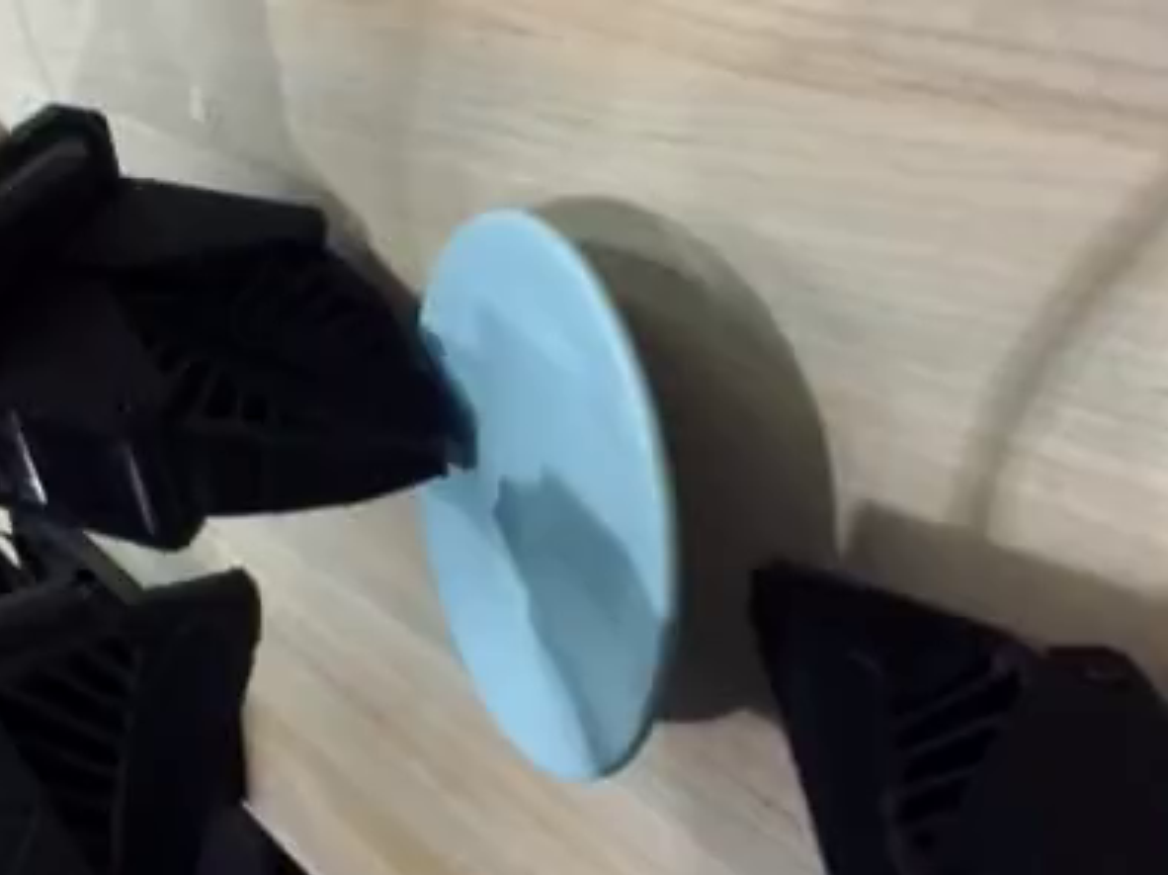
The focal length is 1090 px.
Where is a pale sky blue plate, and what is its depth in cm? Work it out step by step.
Position in the image: (549, 523)
Edge pixels: (505, 210), (586, 777)
Size in the image = √((586 - 505)² + (777 - 210)²) = 573 px
Physical size ≈ 10.9 cm
Depth = focal length · physical size / size in the image = 1090 · 10.9 / 573 = 20.7 cm
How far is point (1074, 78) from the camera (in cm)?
14.4
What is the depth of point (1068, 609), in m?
0.17
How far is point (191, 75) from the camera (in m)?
0.31
